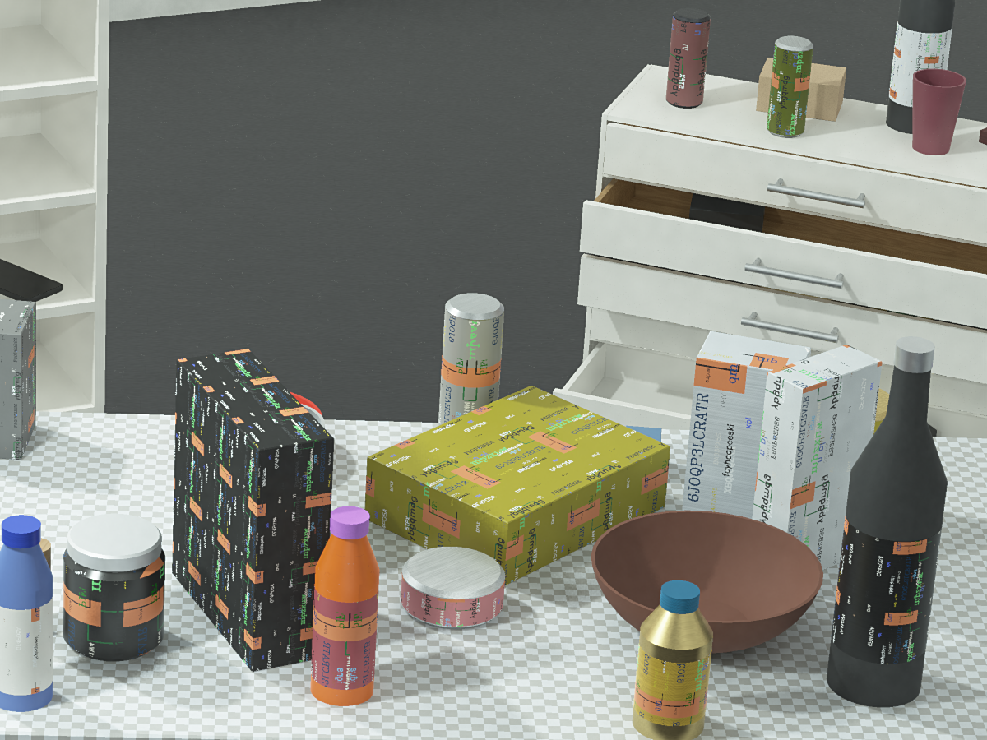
Q1. Between the surface at (x=953, y=125) and the bowl located at (x=714, y=556), which is at greater depth?
A1. The surface at (x=953, y=125).

Q2. i need the depth for the can located at (x=452, y=587)
A2. 2.8 metres.

Q3. So how far is the box located at (x=249, y=505) from the can located at (x=452, y=587)?
A3. 0.2 metres.

Q4. the camera and the box located at (x=249, y=505) less than 1 metre apart?
A4. No.

Q5. How much farther into the scene does the surface at (x=937, y=82) lie than the surface at (x=738, y=468)?
A5. 1.8 metres.

